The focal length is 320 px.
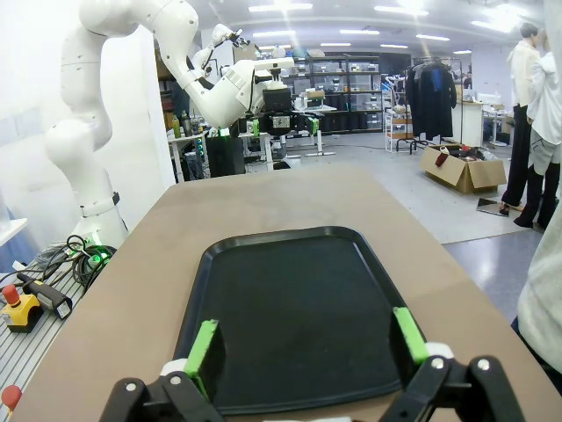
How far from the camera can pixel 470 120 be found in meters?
4.36

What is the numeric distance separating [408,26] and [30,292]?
6845mm

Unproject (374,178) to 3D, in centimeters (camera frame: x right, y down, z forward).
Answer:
(24.7, -10.9, 80.6)

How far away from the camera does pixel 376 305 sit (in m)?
0.37

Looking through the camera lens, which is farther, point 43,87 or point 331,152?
point 331,152

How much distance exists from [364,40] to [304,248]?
20.094ft

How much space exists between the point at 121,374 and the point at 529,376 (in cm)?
44.4

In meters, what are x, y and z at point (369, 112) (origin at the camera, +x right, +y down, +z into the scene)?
(1.706, -2.082, 5.720)

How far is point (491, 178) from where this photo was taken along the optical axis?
2.87 metres

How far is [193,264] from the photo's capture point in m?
0.50

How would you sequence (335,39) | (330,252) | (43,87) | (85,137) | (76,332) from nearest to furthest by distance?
(76,332) < (330,252) < (85,137) < (43,87) < (335,39)

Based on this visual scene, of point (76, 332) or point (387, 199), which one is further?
point (387, 199)

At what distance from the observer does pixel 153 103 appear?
165.9 cm

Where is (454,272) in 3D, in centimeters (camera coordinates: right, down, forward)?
(25.1, 7.6, 40.5)

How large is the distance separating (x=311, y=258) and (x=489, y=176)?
327.5 cm

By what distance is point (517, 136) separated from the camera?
1962 mm

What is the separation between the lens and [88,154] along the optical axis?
0.66m

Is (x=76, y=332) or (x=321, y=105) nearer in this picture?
(x=76, y=332)

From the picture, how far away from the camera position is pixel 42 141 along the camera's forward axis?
1.57 m

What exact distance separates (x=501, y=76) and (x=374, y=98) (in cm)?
291.7

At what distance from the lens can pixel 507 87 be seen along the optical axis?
4839 mm

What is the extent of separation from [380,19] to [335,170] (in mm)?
5656

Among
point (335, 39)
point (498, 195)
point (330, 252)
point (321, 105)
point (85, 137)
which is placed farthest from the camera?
point (335, 39)
